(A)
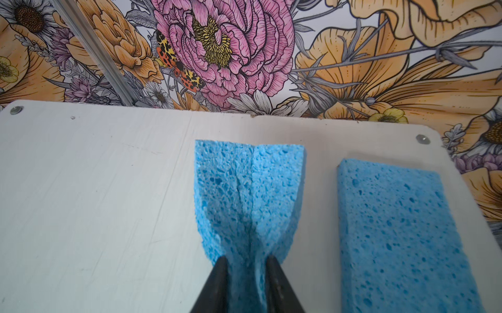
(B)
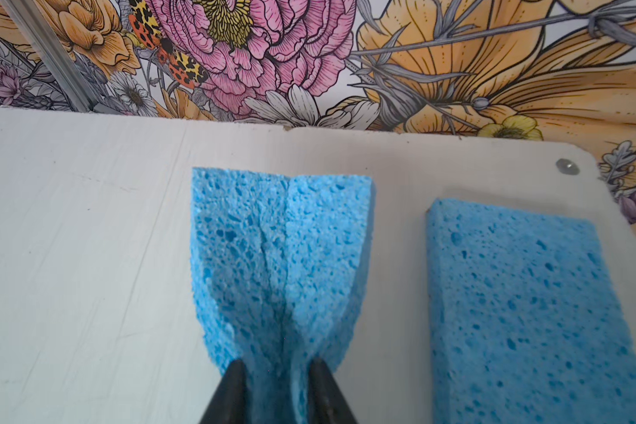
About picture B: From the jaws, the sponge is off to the right as seen in the photo.
